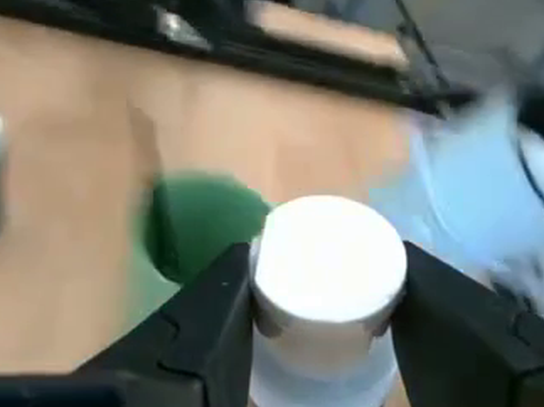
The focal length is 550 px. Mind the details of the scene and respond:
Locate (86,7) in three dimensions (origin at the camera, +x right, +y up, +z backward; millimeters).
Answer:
(-199, 211, -569)

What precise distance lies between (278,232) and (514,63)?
3331 millimetres

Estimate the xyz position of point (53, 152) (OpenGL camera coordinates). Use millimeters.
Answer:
(-182, 43, -447)

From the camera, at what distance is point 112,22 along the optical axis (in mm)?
570

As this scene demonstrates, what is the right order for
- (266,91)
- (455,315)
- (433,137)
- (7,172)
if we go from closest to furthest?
1. (455,315)
2. (433,137)
3. (7,172)
4. (266,91)

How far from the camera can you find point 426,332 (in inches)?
3.31

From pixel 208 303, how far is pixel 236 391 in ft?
0.049

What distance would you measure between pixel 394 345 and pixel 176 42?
21.48 inches

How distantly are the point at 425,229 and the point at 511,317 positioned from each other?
296mm

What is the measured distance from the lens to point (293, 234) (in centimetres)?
9.5

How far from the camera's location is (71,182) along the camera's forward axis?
1.425ft

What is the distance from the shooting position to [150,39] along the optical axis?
1.920 feet

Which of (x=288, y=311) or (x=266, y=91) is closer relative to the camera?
(x=288, y=311)

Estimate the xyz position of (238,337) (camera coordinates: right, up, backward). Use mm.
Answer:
(-5, -19, -81)

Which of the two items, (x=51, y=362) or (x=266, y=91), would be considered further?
(x=266, y=91)

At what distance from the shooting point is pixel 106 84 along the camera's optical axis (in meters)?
0.526

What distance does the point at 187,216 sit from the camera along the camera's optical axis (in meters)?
0.323

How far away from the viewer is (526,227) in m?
0.325

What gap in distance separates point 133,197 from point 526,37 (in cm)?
346.5

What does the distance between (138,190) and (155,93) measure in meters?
0.137

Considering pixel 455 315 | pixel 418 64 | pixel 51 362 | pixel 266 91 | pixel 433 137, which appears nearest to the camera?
pixel 455 315

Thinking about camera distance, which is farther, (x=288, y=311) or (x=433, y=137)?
(x=433, y=137)

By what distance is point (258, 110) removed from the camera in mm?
583
